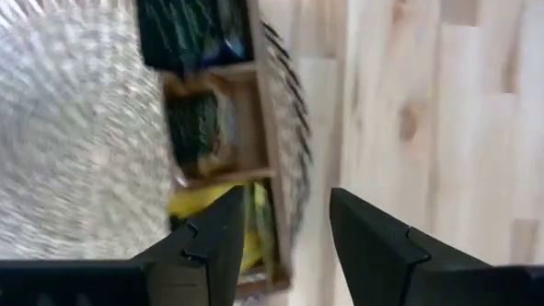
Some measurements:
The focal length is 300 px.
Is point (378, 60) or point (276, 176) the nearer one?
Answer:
point (276, 176)
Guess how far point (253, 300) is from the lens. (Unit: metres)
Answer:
~0.273m
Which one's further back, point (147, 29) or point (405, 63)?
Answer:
point (405, 63)
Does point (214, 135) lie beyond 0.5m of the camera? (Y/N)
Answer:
N
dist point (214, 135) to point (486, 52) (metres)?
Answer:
~0.281m
